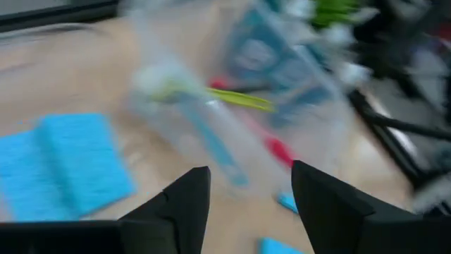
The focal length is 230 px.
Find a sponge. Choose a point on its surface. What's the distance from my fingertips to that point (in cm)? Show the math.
Where the fingertips would meet: pixel (248, 169), depth ≈ 11.0 cm
Sponge: pixel (74, 134), depth ≈ 23.1 cm
Ahead = object depth - fingertip depth = 23.1 - 11.0 = 12.1 cm
Right of the fingertips ≈ -16.7 cm
Down from the fingertips ≈ -1.4 cm
Total distance = sqrt(ahead^2 + right^2 + down^2) = sqrt(12.1^2 + (-16.7)^2 + (-1.4)^2) = 20.7 cm
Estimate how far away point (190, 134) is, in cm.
31.1
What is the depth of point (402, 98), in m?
0.857
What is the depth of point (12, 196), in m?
0.209
